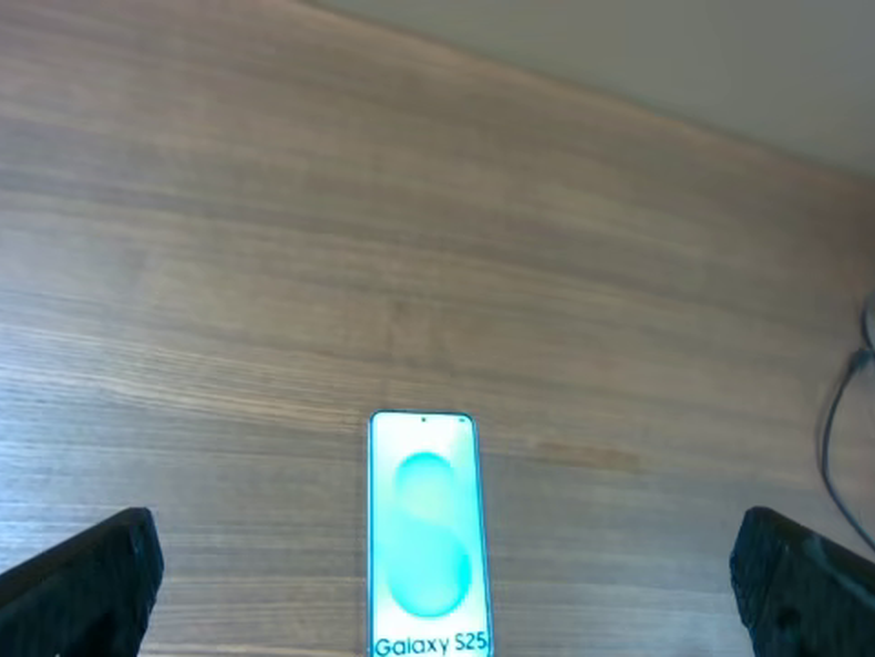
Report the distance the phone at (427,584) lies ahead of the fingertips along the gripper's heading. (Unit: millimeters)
168 mm.

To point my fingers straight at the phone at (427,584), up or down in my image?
Nudge it down.

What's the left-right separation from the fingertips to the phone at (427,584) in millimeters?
About 14 mm to the left, I think.

